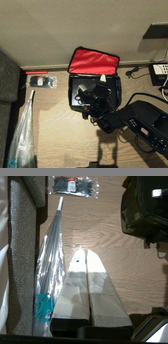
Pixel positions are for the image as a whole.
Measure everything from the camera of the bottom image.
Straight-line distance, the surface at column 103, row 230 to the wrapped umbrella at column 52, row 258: twenty-five centimetres.
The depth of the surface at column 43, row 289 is fifty-three centimetres.
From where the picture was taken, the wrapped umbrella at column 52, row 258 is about fifty-nine centimetres away.
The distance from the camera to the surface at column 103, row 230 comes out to sixty-seven centimetres.
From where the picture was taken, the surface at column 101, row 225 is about sixty-seven centimetres away.
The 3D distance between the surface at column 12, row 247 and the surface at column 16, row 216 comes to eight centimetres.
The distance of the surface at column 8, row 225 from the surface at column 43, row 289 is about twenty-eight centimetres.
